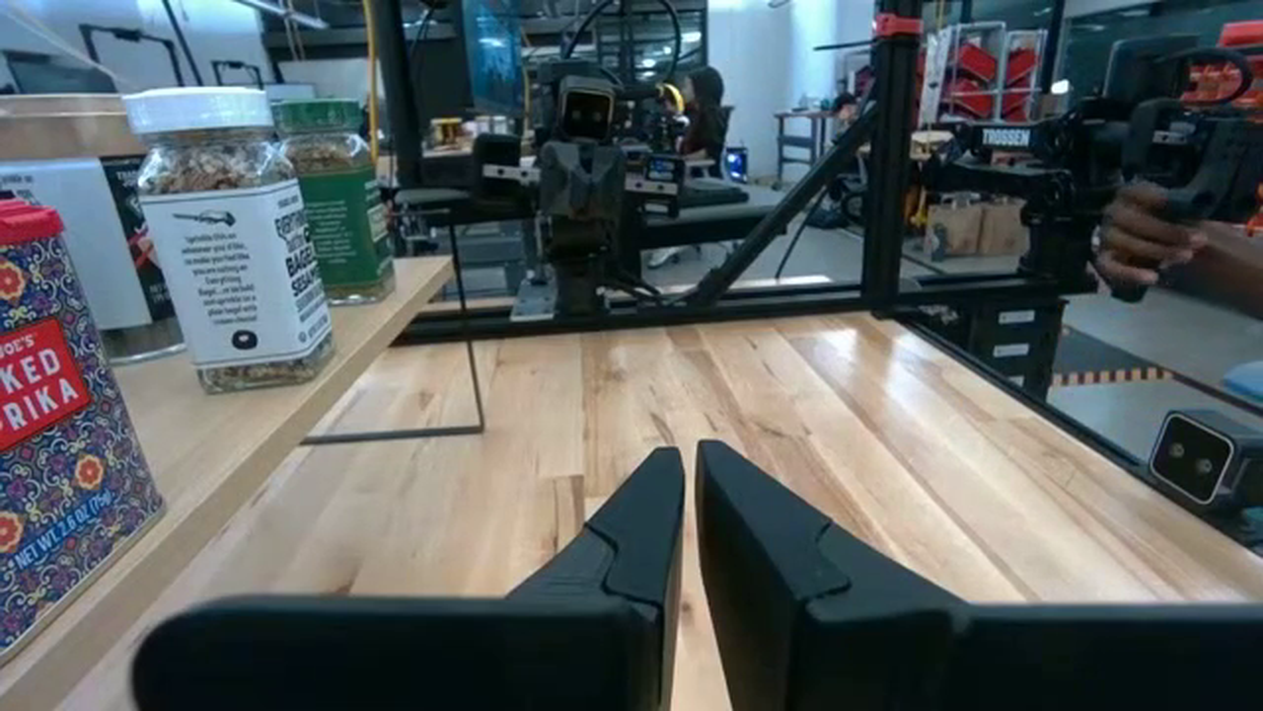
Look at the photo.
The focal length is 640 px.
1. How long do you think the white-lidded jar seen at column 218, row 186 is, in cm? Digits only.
10.9
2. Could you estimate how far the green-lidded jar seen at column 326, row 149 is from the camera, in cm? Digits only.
35.2
